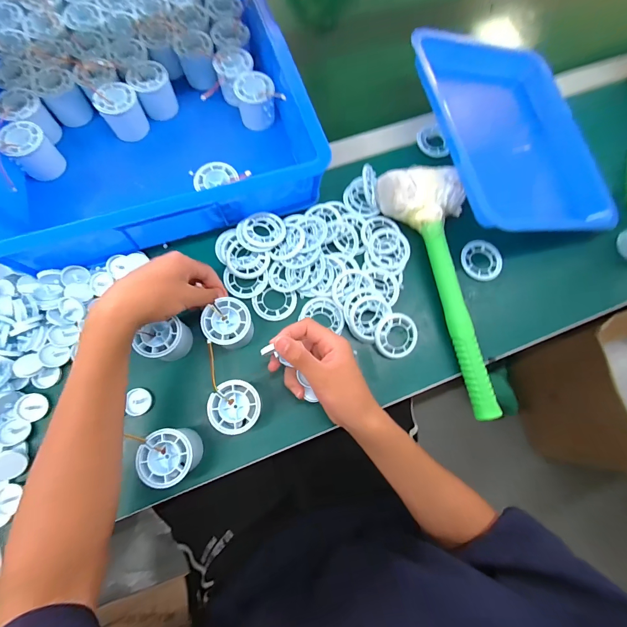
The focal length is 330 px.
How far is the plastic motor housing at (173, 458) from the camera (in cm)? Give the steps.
Edges: (135, 458), (201, 458)
Real size ≈ 7.4 cm
Size in pixels = 201 - 135 = 66 px
Distance from the camera = focal length · real size / size in pixels = 330 · 7.4 / 66 = 37.0 cm
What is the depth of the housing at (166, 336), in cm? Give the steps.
Edges: (133, 340), (192, 339)
Real size ≈ 7.2 cm
Size in pixels = √((192 - 133)² + (340 - 339)²) = 59 px
Distance from the camera = focal length · real size / size in pixels = 330 · 7.2 / 59 = 40.3 cm
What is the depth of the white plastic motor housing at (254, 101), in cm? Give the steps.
Edges: (249, 71), (265, 130)
Real size ≈ 9.1 cm
Size in pixels = √((265 - 249)² + (130 - 71)²) = 61 px
Distance from the camera = focal length · real size / size in pixels = 330 · 9.1 / 61 = 49.2 cm
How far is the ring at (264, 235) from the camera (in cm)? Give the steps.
Edges: (235, 232), (286, 232)
Real size ≈ 6.8 cm
Size in pixels = 286 - 235 = 51 px
Distance from the camera = focal length · real size / size in pixels = 330 · 6.8 / 51 = 44.0 cm
